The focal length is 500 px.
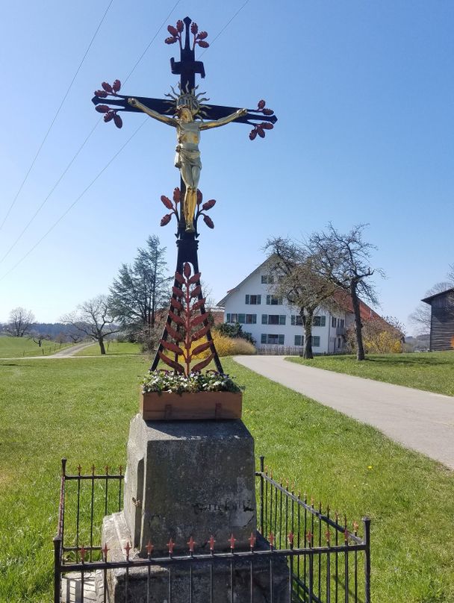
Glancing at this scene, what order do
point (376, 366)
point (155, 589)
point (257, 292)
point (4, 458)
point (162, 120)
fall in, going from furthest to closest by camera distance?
point (257, 292)
point (376, 366)
point (4, 458)
point (162, 120)
point (155, 589)

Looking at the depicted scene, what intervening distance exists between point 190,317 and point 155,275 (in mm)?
47768

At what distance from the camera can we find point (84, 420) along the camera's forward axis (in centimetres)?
1168

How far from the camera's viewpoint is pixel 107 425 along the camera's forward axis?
11.0m

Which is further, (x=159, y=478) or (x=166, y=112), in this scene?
(x=166, y=112)

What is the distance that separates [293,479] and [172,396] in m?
3.65

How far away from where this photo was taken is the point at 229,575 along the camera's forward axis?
3328 millimetres

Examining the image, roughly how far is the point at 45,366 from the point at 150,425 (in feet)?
101

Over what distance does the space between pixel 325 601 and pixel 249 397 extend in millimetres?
10463

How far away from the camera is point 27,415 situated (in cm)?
1234

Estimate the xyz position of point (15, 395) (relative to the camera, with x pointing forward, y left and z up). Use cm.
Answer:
(1631, 684, -303)

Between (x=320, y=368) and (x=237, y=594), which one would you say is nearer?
(x=237, y=594)

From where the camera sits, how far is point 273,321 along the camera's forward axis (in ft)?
157

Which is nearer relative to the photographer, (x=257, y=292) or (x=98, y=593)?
(x=98, y=593)

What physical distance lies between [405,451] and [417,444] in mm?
813

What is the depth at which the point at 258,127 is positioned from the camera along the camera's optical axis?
473cm

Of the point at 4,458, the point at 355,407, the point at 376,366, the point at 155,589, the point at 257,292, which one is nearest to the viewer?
the point at 155,589

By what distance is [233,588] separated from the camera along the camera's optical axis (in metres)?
3.28

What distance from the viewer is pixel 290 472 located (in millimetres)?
7020

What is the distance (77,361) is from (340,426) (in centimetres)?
3033

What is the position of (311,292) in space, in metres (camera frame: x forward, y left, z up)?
(30.03, -5.00, 0.56)

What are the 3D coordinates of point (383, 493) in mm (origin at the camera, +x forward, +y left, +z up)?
(6195, -1920, -2360)

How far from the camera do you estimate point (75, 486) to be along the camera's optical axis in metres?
6.80
